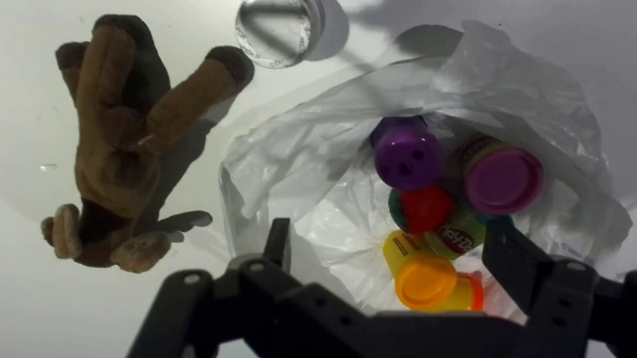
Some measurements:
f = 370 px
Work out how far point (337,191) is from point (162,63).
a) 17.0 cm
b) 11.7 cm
a)
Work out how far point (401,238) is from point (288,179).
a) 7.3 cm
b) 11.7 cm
b)
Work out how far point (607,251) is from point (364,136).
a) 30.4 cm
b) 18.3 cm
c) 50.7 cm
b)
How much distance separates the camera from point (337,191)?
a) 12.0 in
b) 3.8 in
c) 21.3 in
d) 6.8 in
a)
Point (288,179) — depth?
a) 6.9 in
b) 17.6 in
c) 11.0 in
c)
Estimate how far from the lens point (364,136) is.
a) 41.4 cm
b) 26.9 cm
b)
